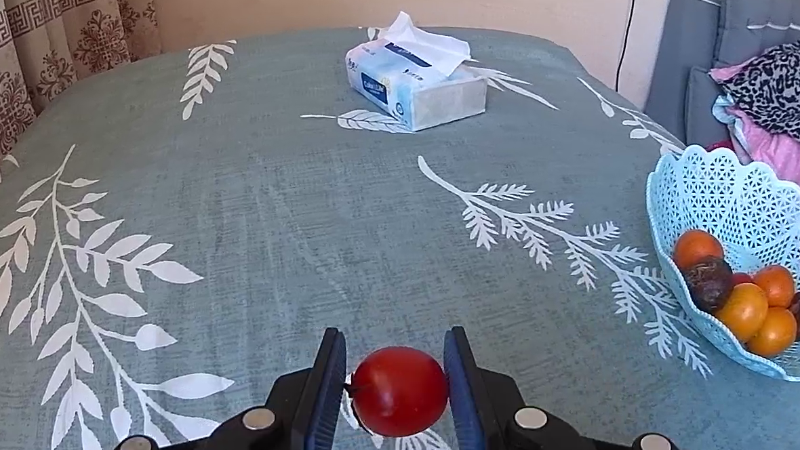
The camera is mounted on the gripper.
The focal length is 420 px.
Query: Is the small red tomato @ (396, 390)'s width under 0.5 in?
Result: nope
